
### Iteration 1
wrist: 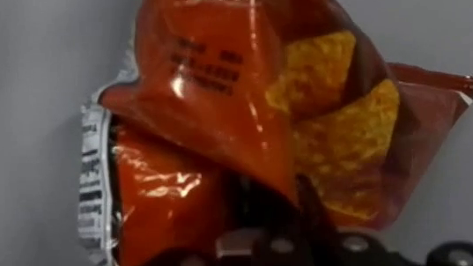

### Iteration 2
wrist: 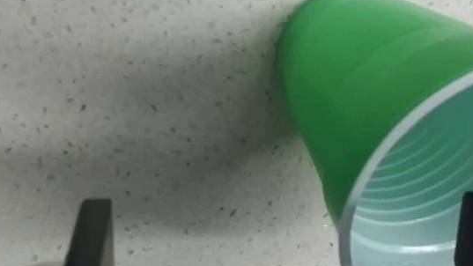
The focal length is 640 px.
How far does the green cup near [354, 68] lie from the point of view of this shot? 202 millimeters
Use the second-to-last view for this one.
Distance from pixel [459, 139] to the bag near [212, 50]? 134 millimeters
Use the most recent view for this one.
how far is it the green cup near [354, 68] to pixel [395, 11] 34 millimeters
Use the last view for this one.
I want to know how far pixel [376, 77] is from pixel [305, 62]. 53 millimeters
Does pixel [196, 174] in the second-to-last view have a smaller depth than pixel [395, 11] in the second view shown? yes
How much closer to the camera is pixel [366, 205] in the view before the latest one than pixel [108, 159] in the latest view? 99 millimeters
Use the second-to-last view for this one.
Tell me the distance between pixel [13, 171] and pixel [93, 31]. 55 millimeters
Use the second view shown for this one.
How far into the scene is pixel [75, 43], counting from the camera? 250 millimeters
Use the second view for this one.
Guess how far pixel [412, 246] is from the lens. 227 millimeters
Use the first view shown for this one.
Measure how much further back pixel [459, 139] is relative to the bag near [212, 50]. 103 millimeters
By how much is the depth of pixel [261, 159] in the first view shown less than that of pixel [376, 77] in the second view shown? 51 millimeters
